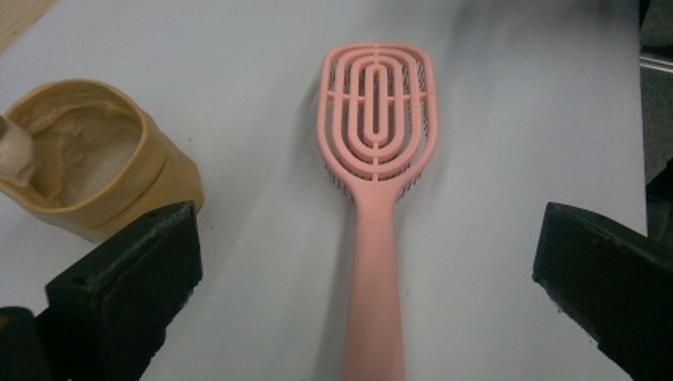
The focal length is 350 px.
larger camera distance the handle located at (x=373, y=304) or the tan soft pot located at (x=81, y=169)	the tan soft pot
the spot at pixel (x=427, y=197) depth value	22.5 cm
measured depth of the spot at pixel (x=145, y=19)	30.6 cm
the handle located at (x=373, y=304) to the tan soft pot located at (x=81, y=169) straight line	18.2 cm
